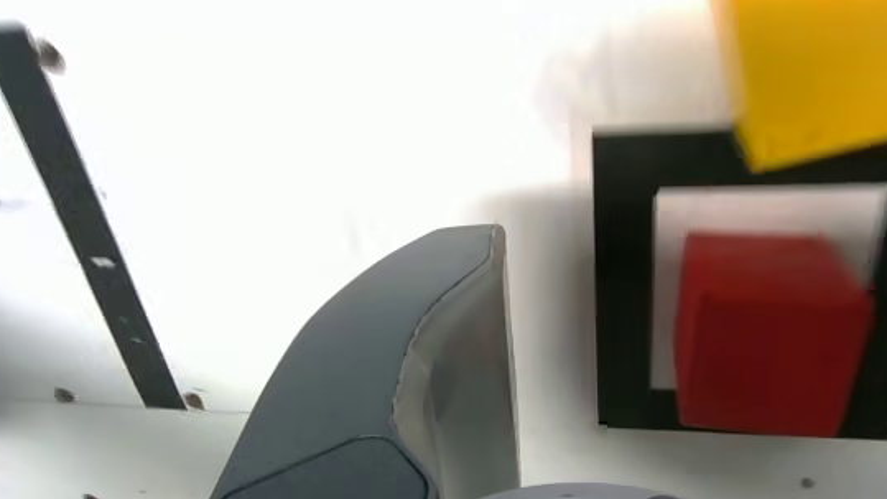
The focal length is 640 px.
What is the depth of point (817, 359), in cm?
15.8
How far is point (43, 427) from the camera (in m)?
0.290
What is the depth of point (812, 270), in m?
0.165
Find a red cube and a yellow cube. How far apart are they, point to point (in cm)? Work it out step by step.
Red cube: at (774, 333), depth ~ 15.7 cm
Yellow cube: at (846, 37), depth ~ 12.3 cm
Gap in the image plane ~ 6.0 cm
Depth gap = 15.7 - 12.3 = 3.4 cm
Total distance = sqrt(gap in the image plane**2 + depth gap**2) = sqrt(6.0**2 + 3.4**2) = 6.9 cm
